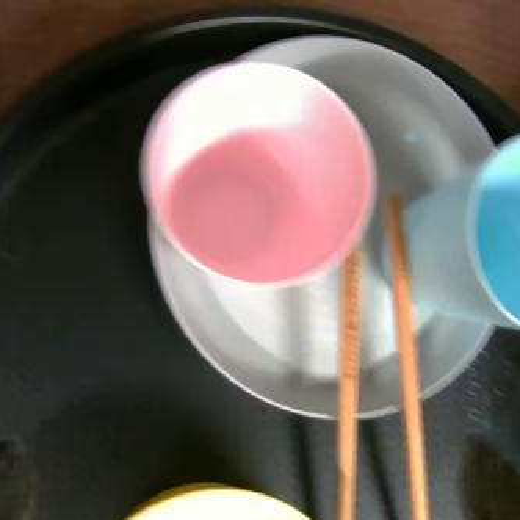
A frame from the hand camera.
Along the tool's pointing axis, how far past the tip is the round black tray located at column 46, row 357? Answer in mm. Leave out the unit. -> 125
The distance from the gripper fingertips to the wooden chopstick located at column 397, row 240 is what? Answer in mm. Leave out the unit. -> 166
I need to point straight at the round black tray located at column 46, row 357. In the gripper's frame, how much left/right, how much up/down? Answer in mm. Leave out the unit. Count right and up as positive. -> [-94, -62]
